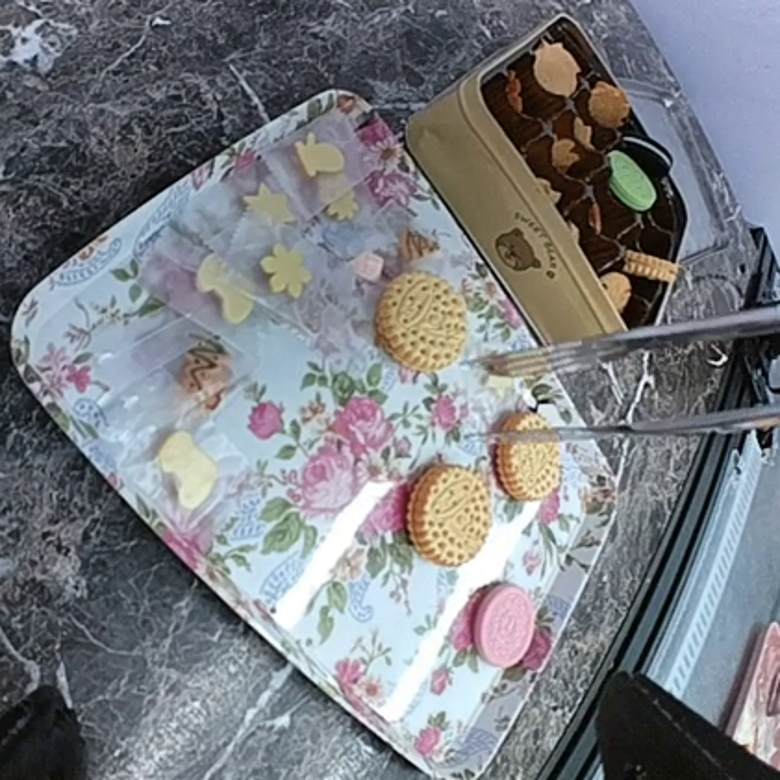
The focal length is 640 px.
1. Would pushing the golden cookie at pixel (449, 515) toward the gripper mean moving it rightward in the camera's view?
no
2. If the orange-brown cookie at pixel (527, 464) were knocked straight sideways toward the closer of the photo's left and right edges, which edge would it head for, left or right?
right
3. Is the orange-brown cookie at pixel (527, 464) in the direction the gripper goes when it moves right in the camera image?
yes
